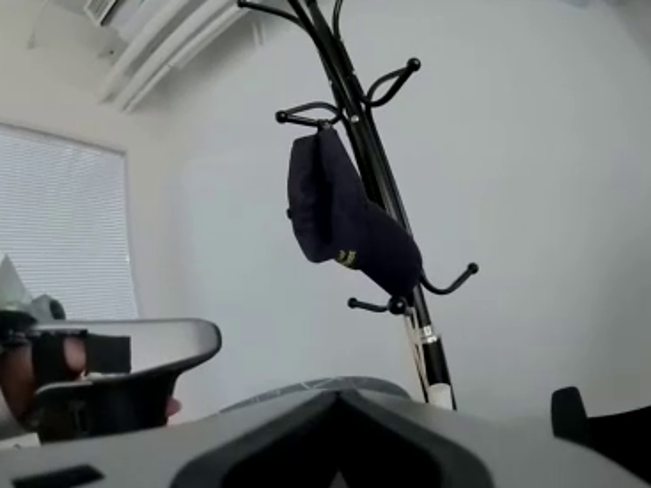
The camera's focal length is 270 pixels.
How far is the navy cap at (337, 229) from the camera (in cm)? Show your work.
Actual span ≈ 12.0 cm
Opposite edges: (303, 254), (376, 202)
Span in pixels = √((376 − 303)² + (254 − 202)²) = 90 px
Distance = focal length × actual span / span in pixels = 270 × 12.0 / 90 = 36.0 cm
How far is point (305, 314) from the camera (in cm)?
121.6
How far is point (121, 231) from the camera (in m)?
1.46
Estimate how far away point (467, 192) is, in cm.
91.4
